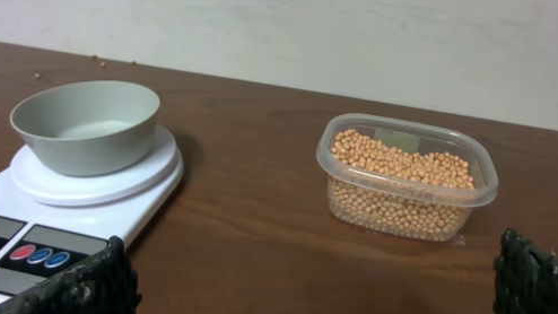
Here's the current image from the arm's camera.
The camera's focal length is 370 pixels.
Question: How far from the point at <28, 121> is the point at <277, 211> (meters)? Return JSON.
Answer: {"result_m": 0.240}

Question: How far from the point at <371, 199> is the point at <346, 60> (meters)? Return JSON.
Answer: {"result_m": 0.328}

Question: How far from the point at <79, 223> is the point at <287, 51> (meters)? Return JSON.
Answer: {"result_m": 0.404}

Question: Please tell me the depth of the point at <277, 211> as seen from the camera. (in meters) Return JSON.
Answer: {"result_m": 0.362}

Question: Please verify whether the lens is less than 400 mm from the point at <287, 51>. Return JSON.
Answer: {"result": false}

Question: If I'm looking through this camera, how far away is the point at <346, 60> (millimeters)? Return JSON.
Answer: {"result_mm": 581}

